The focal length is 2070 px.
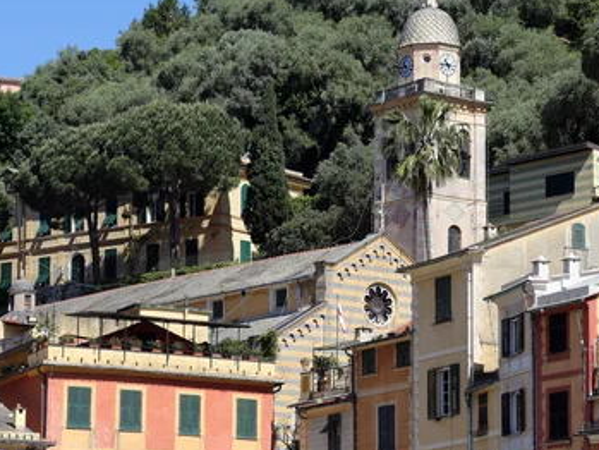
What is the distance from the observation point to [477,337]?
7234cm

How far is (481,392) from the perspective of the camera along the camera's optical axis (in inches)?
2798

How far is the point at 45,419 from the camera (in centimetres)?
7744

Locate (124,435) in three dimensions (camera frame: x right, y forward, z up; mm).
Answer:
(-6656, 78750, -7995)

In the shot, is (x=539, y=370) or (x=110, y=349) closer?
(x=539, y=370)

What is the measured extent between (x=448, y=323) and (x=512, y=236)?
14.4 ft

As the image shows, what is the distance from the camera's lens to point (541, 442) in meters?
66.6

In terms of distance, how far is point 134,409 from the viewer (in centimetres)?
7932

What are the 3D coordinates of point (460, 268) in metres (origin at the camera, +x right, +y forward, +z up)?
(5.77, 73.94, -1.57)

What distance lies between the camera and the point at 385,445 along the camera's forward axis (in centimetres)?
7598

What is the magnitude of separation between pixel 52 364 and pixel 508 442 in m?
18.7

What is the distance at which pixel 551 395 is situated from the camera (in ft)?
218

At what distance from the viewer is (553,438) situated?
66135 mm

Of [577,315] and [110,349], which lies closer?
[577,315]

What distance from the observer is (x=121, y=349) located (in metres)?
79.6

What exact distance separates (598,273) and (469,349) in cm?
522

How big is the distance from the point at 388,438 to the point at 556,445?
1116 centimetres

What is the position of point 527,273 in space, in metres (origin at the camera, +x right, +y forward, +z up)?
(8.27, 74.83, -1.77)

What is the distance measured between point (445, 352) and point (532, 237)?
6.07 metres

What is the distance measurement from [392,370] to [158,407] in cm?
965
